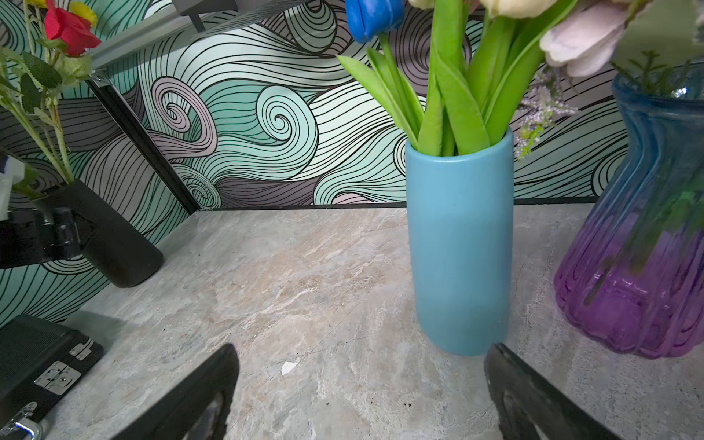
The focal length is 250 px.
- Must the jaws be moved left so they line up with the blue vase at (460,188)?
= nope
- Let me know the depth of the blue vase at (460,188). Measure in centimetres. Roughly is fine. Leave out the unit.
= 17
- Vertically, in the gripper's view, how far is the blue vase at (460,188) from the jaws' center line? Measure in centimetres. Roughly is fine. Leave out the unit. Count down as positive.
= -3
